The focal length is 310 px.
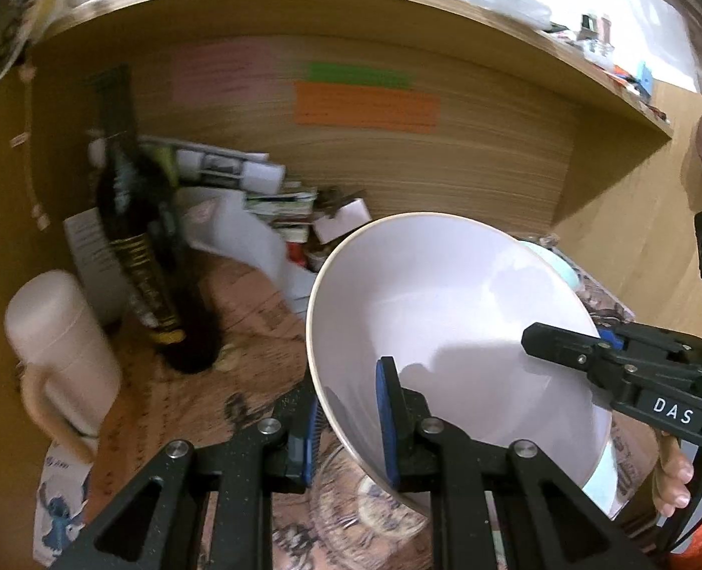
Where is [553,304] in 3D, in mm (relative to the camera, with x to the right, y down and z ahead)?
(123, 12, 157)

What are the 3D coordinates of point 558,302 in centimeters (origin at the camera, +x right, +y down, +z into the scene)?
(12.6, 1.0, 15.5)

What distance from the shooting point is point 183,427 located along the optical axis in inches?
8.92

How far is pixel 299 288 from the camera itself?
37.3cm

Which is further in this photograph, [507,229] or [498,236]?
[507,229]

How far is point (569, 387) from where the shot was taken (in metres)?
0.131

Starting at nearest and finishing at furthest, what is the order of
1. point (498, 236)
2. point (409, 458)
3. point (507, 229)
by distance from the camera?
point (409, 458)
point (498, 236)
point (507, 229)

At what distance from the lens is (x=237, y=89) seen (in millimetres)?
329

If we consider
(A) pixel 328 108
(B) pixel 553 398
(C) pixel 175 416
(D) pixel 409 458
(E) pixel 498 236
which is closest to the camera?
(D) pixel 409 458

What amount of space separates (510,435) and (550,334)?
5.8cm

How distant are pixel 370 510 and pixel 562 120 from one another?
2.159 ft

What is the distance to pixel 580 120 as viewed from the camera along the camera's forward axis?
0.411 metres

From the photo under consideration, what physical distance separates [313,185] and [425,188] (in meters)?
0.179

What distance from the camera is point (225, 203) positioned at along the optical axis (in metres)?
0.285

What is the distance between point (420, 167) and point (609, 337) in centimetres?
38.5

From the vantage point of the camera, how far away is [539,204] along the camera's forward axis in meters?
0.524

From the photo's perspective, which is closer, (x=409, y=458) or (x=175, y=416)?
(x=409, y=458)

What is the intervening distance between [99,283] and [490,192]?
0.600 m

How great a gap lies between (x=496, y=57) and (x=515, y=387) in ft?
1.261

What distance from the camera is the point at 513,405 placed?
0.472 feet

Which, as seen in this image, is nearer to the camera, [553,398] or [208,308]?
[553,398]

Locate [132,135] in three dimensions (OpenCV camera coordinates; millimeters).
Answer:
(-165, -113, 166)

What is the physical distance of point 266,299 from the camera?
1.048ft
